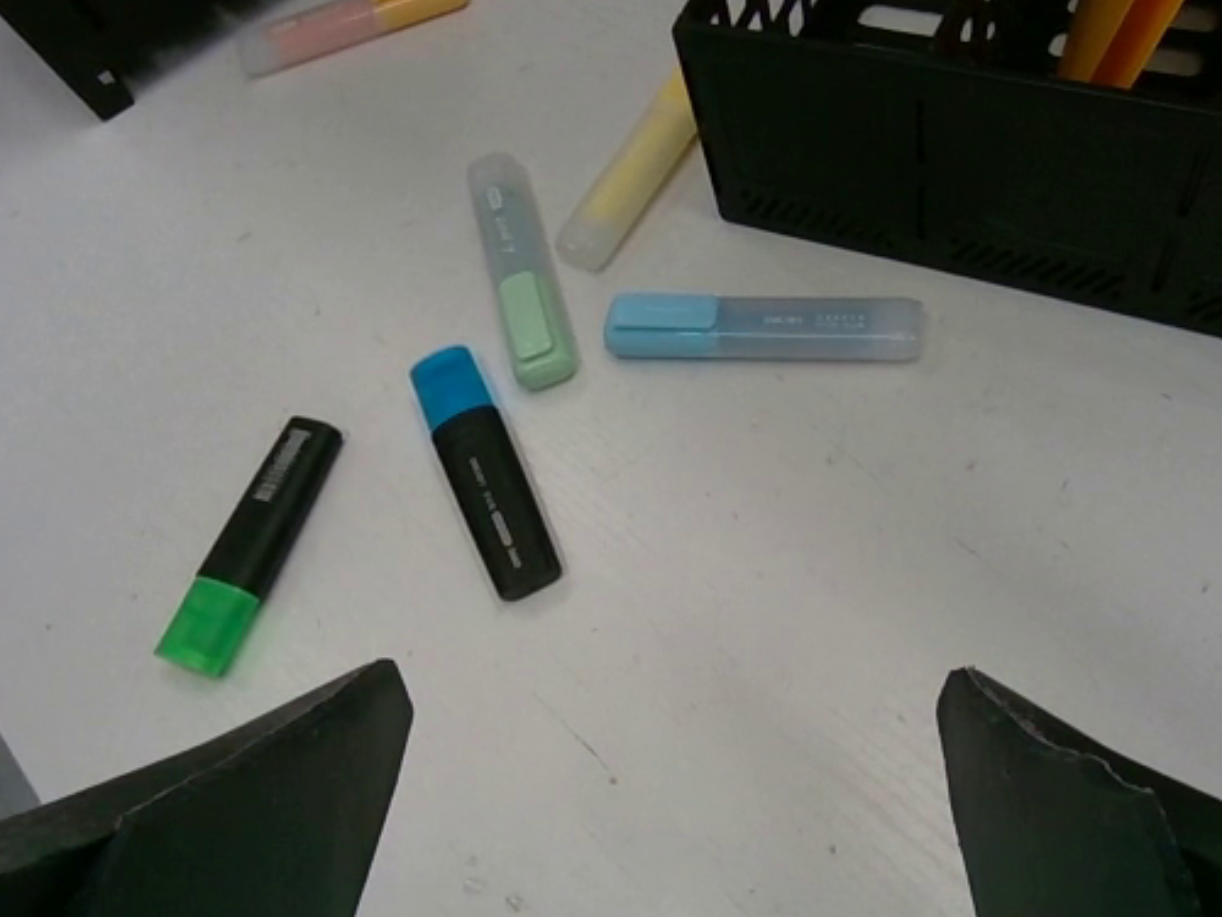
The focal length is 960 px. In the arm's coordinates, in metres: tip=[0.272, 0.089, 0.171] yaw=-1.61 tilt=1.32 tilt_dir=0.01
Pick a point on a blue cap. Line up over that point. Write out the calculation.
Blue cap: pixel (448, 380)
Where the gripper would land: (780, 849)
Offset right in the image ≈ -0.120 m
Offset up in the image ≈ 0.171 m
Image right, in the arm's axes = (cos(yaw), sin(yaw)) = (cos(-1.61), sin(-1.61)) = (-0.039, -0.999)
Image up, in the arm's axes = (-sin(yaw), cos(yaw)) = (0.999, -0.039)
Move = offset right × image right + offset up × image up = -0.120 × (-0.039, -0.999) + 0.171 × (0.999, -0.039) = (0.176, 0.113) m
New position = tip + move = (0.272, 0.089) + (0.176, 0.113) = (0.448, 0.202) m
Length of the move = √(0.176² + 0.113²) = 0.209 m
Lined up already (within 0.02 m)? 0.209 ≥ 0.02, so no
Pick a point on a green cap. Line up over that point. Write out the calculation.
Green cap: pixel (213, 617)
Where the gripper would land: (780, 849)
Offset right in the image ≈ -0.201 m
Offset up in the image ≈ 0.083 m
Image right, in the arm's axes = (cos(yaw), sin(yaw)) = (cos(-1.61), sin(-1.61)) = (-0.039, -0.999)
Image up, in the arm's axes = (-sin(yaw), cos(yaw)) = (0.999, -0.039)
Move = offset right × image right + offset up × image up = -0.201 × (-0.039, -0.999) + 0.083 × (0.999, -0.039) = (0.091, 0.198) m
New position = tip + move = (0.272, 0.089) + (0.091, 0.198) = (0.363, 0.287) m
Length of the move = √(0.091² + 0.198²) = 0.218 m
Lined up already (within 0.02 m)? 0.218 ≥ 0.02, so no
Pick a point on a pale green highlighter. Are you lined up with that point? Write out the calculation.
Pale green highlighter: pixel (541, 336)
Where the gripper would land: (780, 849)
Offset right in the image ≈ -0.083 m
Offset up in the image ≈ 0.186 m
Image right, in the arm's axes = (cos(yaw), sin(yaw)) = (cos(-1.61), sin(-1.61)) = (-0.039, -0.999)
Image up, in the arm's axes = (-sin(yaw), cos(yaw)) = (0.999, -0.039)
Move = offset right × image right + offset up × image up = -0.083 × (-0.039, -0.999) + 0.186 × (0.999, -0.039) = (0.189, 0.076) m
New position = tip + move = (0.272, 0.089) + (0.189, 0.076) = (0.461, 0.165) m
Length of the move = √(0.189² + 0.076²) = 0.204 m
Lined up (within 0.02 m)? 0.204 ≥ 0.02, so no
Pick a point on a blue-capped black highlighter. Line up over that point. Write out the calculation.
Blue-capped black highlighter: pixel (480, 460)
Where the gripper would land: (780, 849)
Offset right in the image ≈ -0.103 m
Offset up in the image ≈ 0.136 m
Image right, in the arm's axes = (cos(yaw), sin(yaw)) = (cos(-1.61), sin(-1.61)) = (-0.039, -0.999)
Image up, in the arm's axes = (-sin(yaw), cos(yaw)) = (0.999, -0.039)
Move = offset right × image right + offset up × image up = -0.103 × (-0.039, -0.999) + 0.136 × (0.999, -0.039) = (0.140, 0.098) m
New position = tip + move = (0.272, 0.089) + (0.140, 0.098) = (0.412, 0.187) m
Length of the move = √(0.140² + 0.098²) = 0.171 m
Lined up already (within 0.02 m)? 0.171 ≥ 0.02, so no
